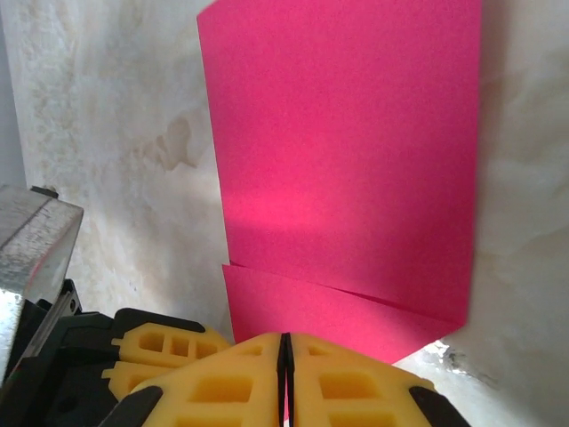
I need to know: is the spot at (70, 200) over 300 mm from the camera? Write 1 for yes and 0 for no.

1

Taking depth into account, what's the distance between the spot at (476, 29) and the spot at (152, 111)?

The estimated distance from the spot at (152, 111) to the spot at (476, 29) is 172 mm.

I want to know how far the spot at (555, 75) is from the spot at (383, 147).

A string stretched from the spot at (555, 75) to the spot at (383, 147) would measure 40 mm.

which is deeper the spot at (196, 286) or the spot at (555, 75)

Out of the spot at (196, 286) and the spot at (555, 75), the one further from the camera is the spot at (196, 286).

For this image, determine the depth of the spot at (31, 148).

The camera sees the spot at (31, 148) at a depth of 486 mm.

